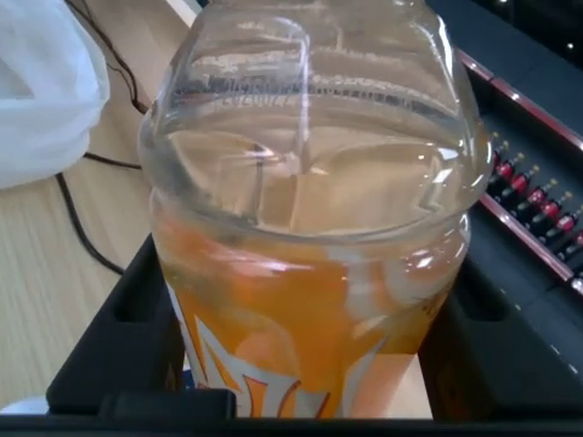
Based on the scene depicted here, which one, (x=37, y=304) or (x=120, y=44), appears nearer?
(x=37, y=304)

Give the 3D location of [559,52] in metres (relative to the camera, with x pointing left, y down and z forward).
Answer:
(-1.274, -0.793, 1.979)

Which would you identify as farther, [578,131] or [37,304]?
[578,131]

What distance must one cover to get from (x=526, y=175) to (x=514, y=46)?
73.5cm

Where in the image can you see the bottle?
(312, 243)

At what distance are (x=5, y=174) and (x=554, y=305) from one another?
1952 mm

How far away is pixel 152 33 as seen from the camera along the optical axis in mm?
692

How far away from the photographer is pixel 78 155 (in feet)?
1.113

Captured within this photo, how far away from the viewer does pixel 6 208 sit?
0.282m

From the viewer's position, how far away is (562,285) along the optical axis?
169.0 centimetres

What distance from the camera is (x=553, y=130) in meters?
1.696

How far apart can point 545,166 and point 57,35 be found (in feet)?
6.302

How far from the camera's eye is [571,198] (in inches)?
67.19

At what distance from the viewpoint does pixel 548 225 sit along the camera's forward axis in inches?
67.96

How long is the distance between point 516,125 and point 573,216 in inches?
18.39

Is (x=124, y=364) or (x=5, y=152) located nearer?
(x=124, y=364)

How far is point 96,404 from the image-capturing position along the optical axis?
62 mm

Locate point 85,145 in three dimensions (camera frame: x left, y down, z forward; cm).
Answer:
(18.4, -6.6, 34.3)
